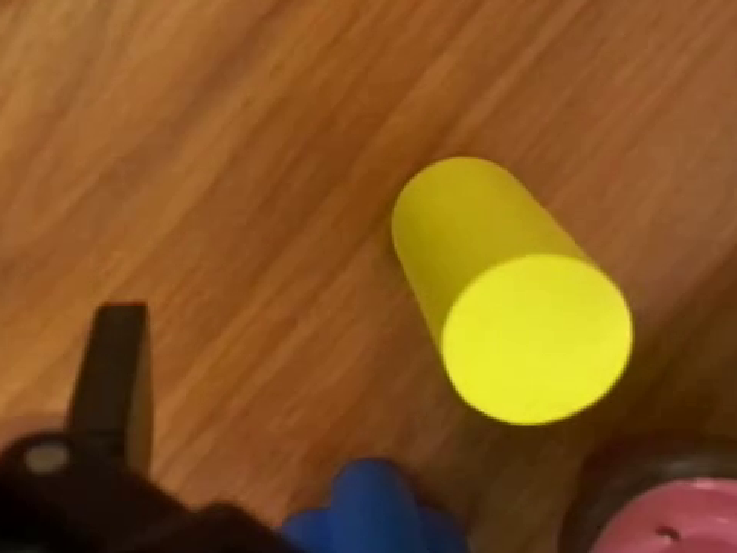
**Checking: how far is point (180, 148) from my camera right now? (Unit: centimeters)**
22.9 cm

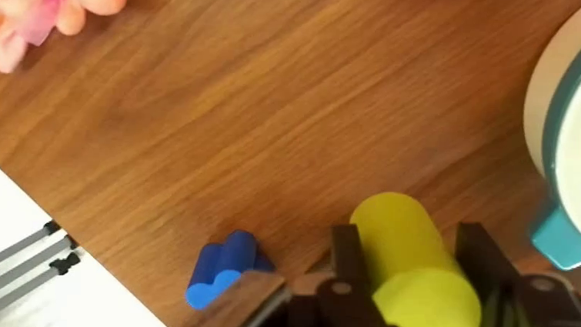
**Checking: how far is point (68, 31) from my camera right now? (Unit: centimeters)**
25.9 cm

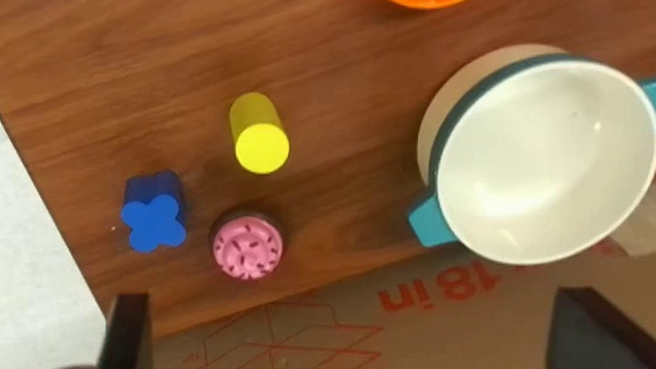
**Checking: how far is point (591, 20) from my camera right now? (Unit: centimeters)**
47.7 cm

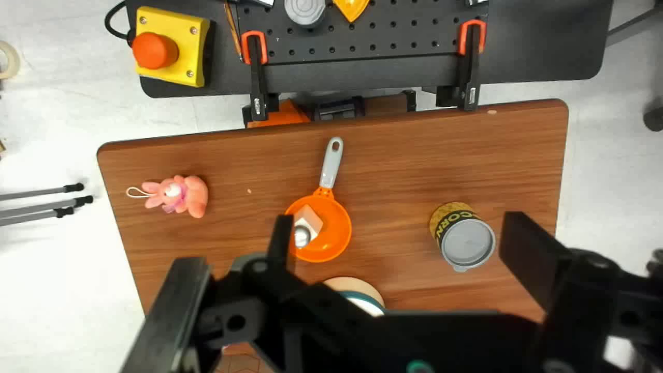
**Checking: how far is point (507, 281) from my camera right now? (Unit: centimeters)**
54.7 cm

